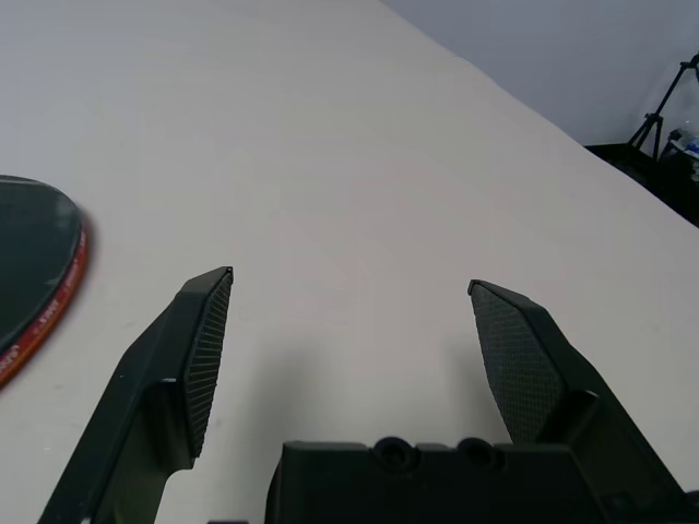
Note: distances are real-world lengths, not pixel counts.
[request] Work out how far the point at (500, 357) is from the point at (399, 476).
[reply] 6.3 cm.
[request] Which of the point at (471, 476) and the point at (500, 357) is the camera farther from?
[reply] The point at (500, 357).
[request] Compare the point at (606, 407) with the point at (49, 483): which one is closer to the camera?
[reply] The point at (606, 407).
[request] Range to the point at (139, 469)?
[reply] 7.3 cm.
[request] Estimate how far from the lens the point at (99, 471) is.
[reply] 6.2 cm.
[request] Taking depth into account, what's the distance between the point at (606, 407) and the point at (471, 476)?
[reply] 3.8 cm.
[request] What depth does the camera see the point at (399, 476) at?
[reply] 6.1 cm.
